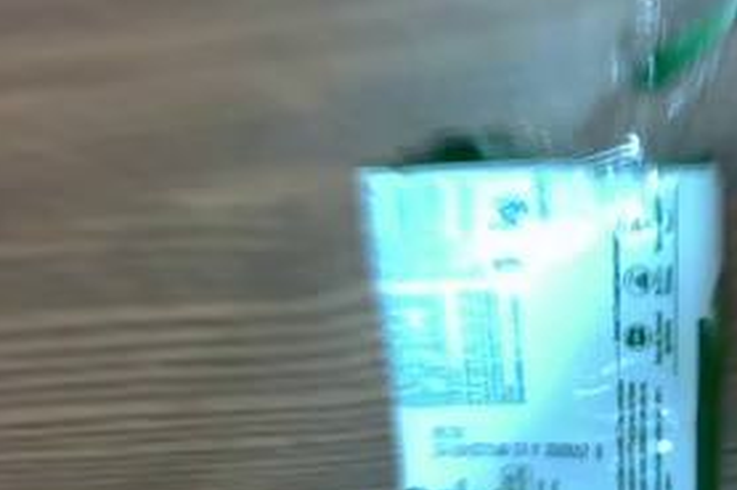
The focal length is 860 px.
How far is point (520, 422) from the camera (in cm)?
15.0
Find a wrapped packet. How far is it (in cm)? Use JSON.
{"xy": [544, 401], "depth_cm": 14.8}
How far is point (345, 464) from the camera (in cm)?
18.5
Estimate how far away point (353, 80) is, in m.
0.17
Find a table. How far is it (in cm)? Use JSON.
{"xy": [38, 247], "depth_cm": 18.9}
